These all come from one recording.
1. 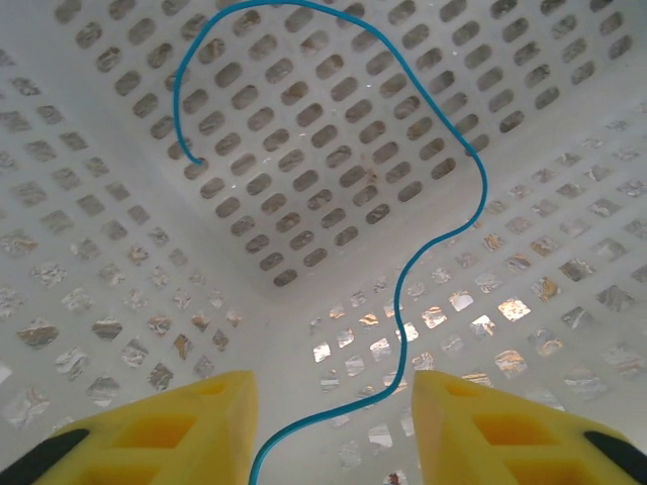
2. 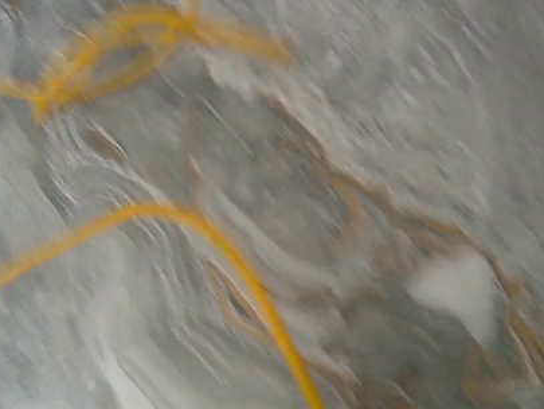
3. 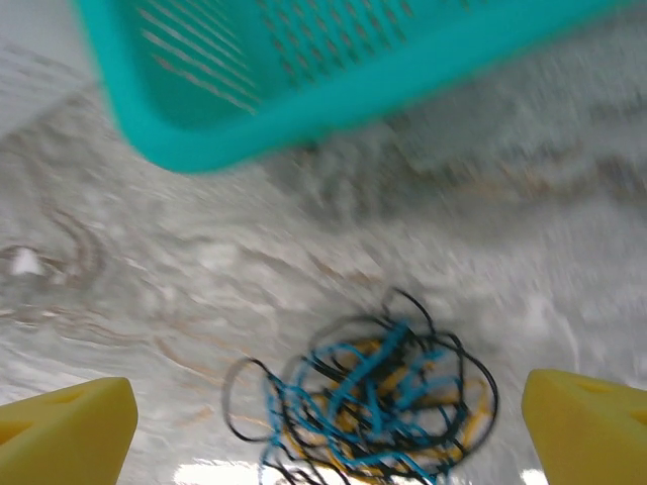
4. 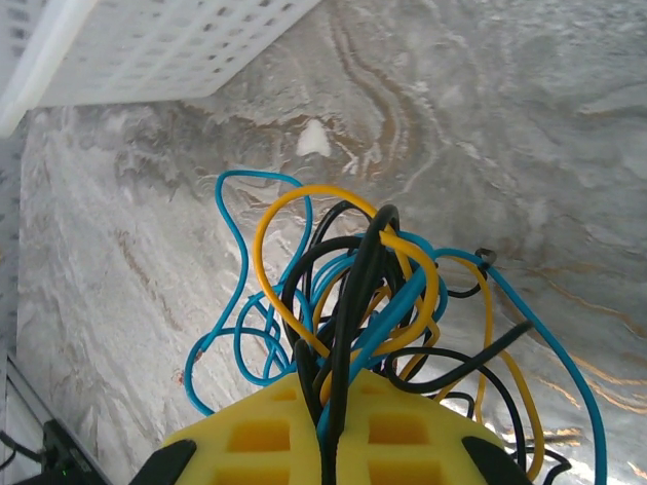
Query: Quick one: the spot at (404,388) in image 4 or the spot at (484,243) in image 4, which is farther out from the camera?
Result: The spot at (484,243) in image 4
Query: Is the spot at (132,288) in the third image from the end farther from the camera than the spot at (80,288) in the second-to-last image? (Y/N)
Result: N
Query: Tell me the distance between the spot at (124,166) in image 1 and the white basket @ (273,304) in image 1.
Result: 0.081 m
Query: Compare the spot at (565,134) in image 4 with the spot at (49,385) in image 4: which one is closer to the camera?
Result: The spot at (565,134) in image 4
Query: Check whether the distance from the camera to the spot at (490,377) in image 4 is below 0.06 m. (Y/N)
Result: N
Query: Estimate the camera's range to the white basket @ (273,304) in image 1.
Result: 0.175 m
